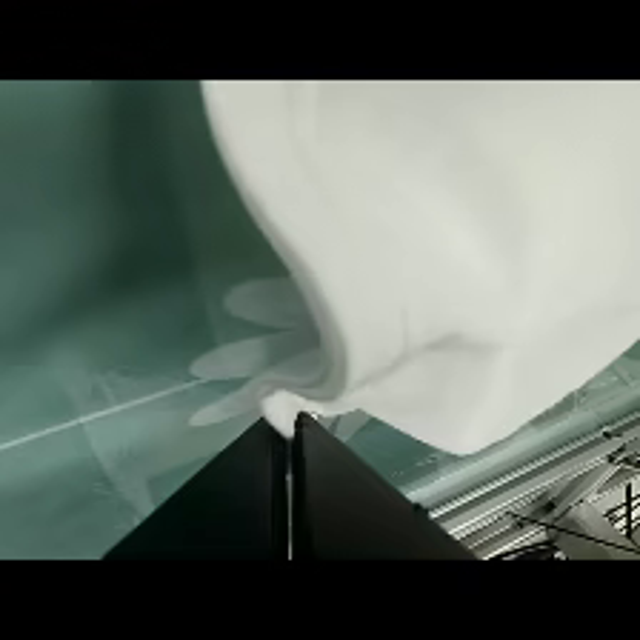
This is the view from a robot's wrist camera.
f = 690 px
* **the surface at [101, 250] distance from the surface at [201, 367] (cm):** 5.0
* **the surface at [121, 355] to the surface at [175, 181] straight line (cm):** 4.5
* **est. distance the surface at [55, 418] to the surface at [550, 515] (cm):** 38.7
